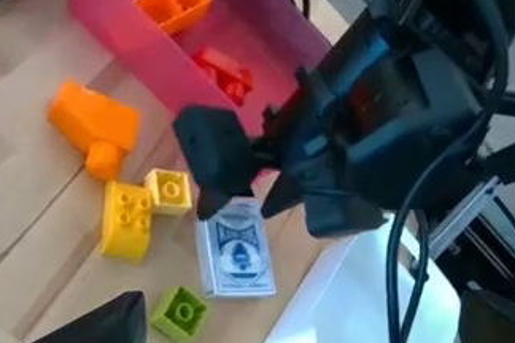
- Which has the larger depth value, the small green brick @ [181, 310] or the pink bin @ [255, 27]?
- The pink bin is the farther one.
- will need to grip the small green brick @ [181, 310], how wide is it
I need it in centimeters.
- 3.9 centimeters, roughly.
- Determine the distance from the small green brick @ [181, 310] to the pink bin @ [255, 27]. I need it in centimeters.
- ~34.9 centimeters
